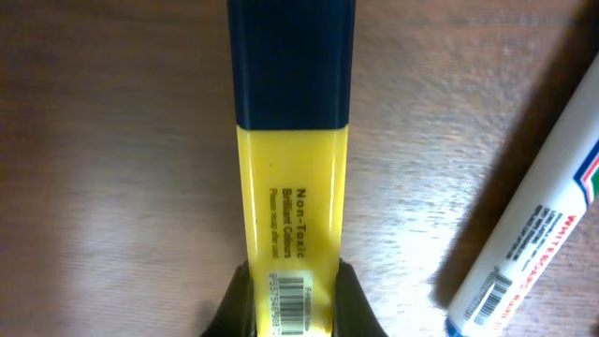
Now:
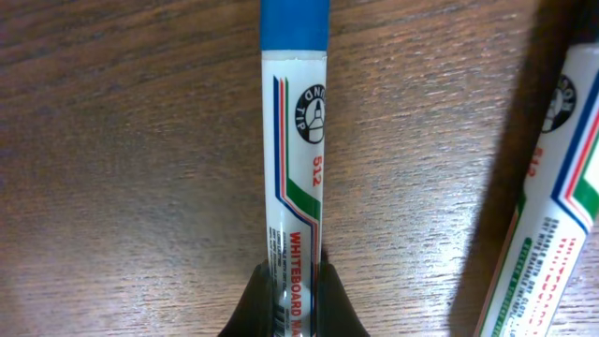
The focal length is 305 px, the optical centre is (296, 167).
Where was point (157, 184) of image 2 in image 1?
[404, 139]
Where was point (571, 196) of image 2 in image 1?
moved
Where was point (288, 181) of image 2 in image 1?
out of view
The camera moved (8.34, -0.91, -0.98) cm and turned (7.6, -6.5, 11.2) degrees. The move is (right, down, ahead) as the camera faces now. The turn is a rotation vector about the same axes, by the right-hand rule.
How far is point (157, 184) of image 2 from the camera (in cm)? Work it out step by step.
Same point in image 1: (404, 139)
Lens distortion: small
Without the rotation = (404, 139) rotated by (-7.6, 6.5, -11.2) degrees = (440, 154)
Parallax in x = 440 - 157 = 283 px
Pixels from centre = 440 - 296 = 144 px
Depth = (focal length * move right - pixels from centre * move ahead) / parallax = (305 * 8.34 - 144 * (-0.98)) / 283 = (2543.7 - (-141.12)) / 283 = 2684.82 / 283 = 9.5 cm
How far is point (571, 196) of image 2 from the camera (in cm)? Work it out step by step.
Same point in image 1: it moved, so can't triangulate
Estimated depth ≈ 6.8 cm
